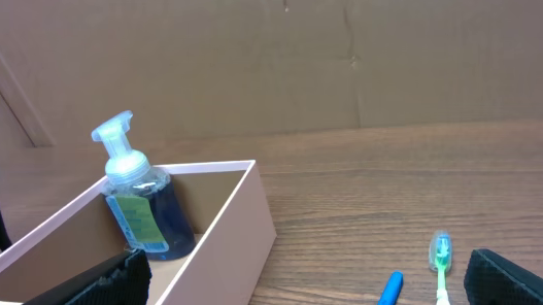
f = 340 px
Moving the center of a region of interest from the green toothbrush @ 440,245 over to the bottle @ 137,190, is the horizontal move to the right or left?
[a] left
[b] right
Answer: a
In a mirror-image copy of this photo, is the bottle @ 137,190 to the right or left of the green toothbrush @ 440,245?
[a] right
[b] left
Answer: a
